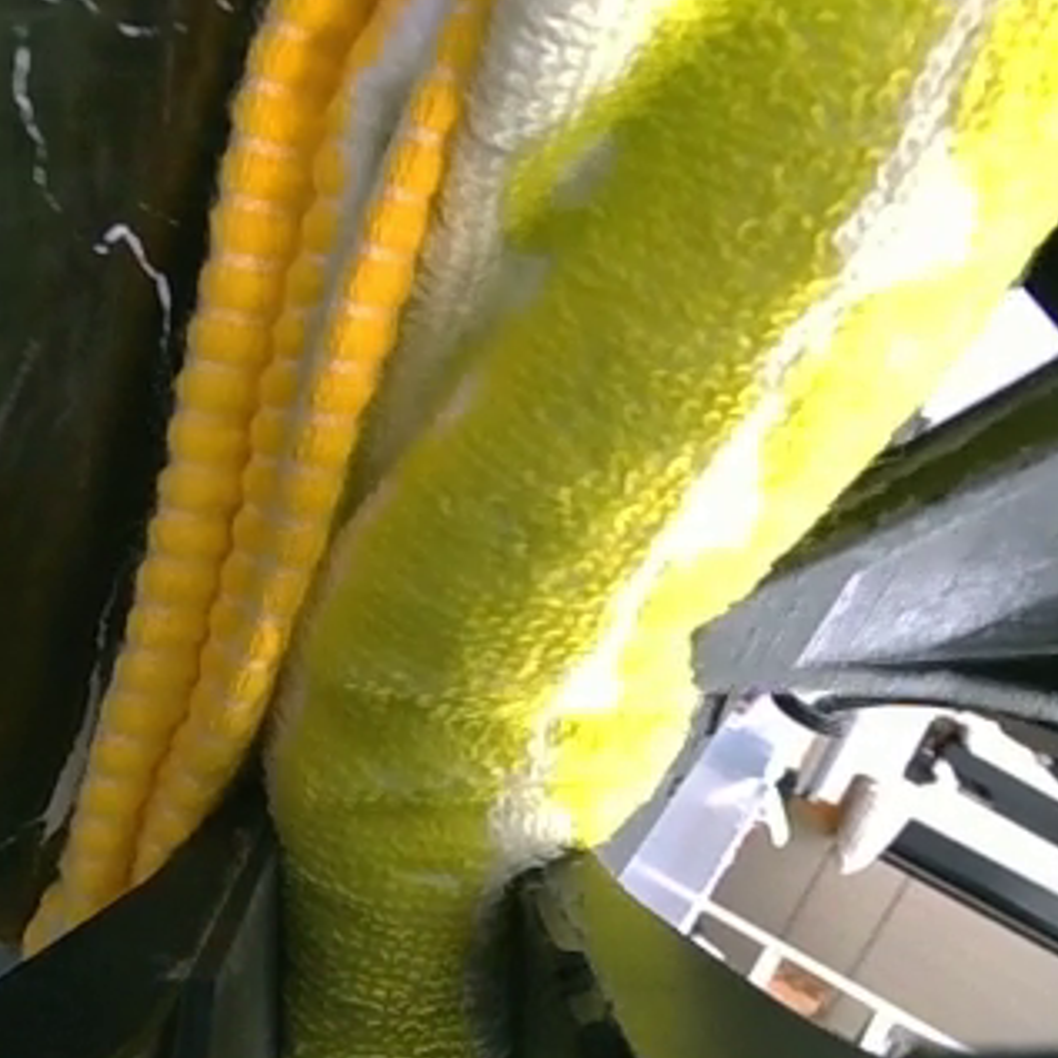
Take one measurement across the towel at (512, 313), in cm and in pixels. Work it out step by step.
Physical span ~ 5.1 cm
Edges: (236, 143), (823, 506)
Span in the image = sqrt((823 - 236)**2 + (506 - 143)**2) = 690 px
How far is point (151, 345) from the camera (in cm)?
10.2
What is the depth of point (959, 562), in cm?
10.9
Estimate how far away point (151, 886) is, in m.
0.10
